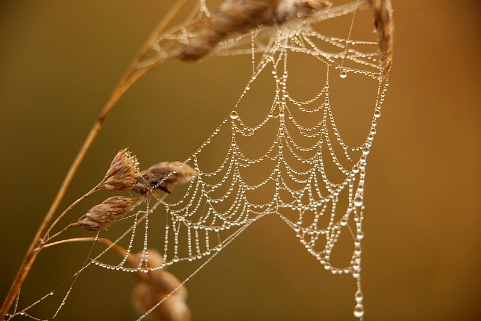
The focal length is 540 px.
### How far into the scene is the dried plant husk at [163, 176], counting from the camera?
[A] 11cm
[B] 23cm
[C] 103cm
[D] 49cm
[A] 11cm

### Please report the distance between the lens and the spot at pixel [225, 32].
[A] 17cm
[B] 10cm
[B] 10cm

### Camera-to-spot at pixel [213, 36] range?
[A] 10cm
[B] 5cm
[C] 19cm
[A] 10cm

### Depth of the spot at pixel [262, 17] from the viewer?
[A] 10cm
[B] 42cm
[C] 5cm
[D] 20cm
[A] 10cm

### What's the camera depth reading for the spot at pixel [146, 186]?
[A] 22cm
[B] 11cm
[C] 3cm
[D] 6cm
[B] 11cm

